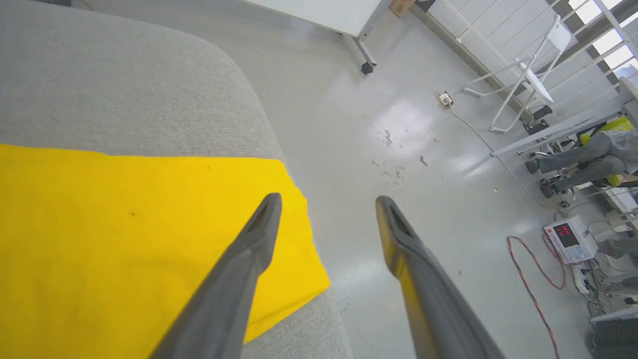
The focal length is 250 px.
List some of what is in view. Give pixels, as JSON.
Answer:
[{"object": "floor", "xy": [409, 129]}]

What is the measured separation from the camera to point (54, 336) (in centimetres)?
12.0

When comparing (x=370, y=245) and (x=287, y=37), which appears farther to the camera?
(x=287, y=37)

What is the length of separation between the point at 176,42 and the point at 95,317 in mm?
288

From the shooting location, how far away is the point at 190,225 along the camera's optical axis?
0.183 meters

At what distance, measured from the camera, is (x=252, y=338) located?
163 millimetres

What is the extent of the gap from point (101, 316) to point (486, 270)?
4.368 ft

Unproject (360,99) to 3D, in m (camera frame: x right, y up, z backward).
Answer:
(0.204, 0.396, -1.214)

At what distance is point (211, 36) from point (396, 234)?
3.472 ft

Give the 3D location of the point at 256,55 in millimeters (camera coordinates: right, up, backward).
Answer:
(-247, 493, -969)

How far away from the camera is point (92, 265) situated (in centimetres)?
14.3

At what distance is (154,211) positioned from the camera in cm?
17.4

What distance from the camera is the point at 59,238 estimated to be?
0.139m

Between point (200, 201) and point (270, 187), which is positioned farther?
point (270, 187)

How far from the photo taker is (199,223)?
188 millimetres

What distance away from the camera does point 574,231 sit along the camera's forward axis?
1556mm

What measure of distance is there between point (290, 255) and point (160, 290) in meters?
0.094
